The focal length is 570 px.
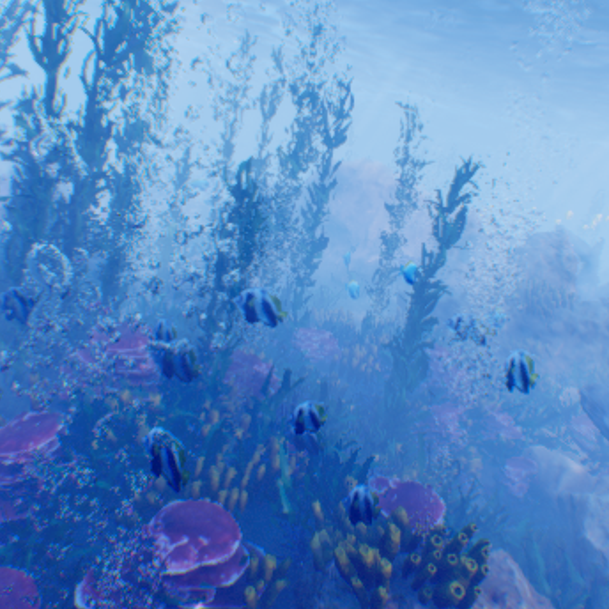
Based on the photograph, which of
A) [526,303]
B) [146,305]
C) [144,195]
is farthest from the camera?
[144,195]

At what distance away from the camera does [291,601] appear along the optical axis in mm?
7162

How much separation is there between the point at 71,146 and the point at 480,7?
128ft

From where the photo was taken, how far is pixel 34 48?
8.35m

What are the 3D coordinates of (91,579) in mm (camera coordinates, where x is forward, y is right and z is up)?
(6600, -2213, -2842)

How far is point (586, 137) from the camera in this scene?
5321 centimetres

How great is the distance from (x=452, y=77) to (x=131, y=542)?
38657 millimetres

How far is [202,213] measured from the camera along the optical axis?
31365mm

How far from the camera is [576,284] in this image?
1063 inches

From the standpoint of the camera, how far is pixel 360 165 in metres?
25.9

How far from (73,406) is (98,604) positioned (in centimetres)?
351

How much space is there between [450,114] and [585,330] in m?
50.0

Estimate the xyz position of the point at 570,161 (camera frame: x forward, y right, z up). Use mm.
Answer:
(56857, 28485, 15322)

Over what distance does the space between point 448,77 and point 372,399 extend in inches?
1282

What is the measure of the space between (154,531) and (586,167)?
6175 centimetres

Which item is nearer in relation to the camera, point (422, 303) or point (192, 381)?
point (192, 381)

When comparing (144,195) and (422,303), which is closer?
(422,303)

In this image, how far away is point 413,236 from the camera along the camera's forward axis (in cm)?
2559

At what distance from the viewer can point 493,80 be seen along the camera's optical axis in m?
35.9

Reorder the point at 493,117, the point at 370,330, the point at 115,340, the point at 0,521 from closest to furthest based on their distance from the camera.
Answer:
the point at 0,521
the point at 115,340
the point at 370,330
the point at 493,117

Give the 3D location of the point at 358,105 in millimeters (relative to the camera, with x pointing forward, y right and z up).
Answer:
(75985, 7691, 28106)

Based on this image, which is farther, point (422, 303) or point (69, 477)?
point (422, 303)

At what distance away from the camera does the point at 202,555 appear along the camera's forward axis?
6552 millimetres
